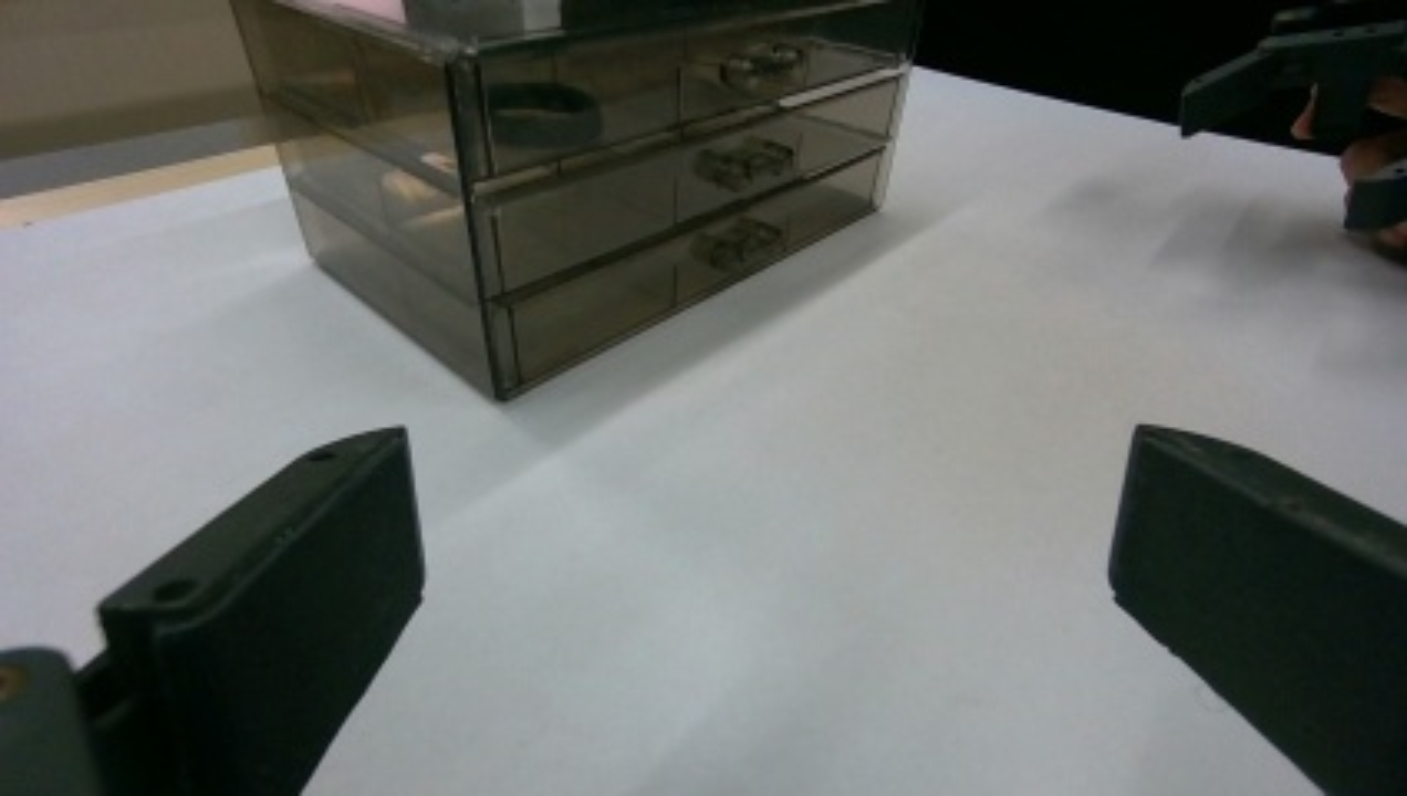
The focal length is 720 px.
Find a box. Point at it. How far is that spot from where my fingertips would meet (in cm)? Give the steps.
Where the fingertips would meet: pixel (764, 446), depth: about 11.4 cm
Box: pixel (565, 157), depth: about 20.7 cm
Ahead = object depth - fingertip depth = 20.7 - 11.4 = 9.3 cm
Right of the fingertips: about -4.9 cm
Down from the fingertips: about -7.7 cm
Distance = sqrt(ahead^2 + right^2 + down^2) = sqrt(9.3^2 + (-4.9)^2 + (-7.7)^2) = 13.0 cm
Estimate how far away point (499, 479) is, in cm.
20.6
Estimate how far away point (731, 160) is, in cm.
26.3
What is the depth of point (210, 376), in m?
0.235
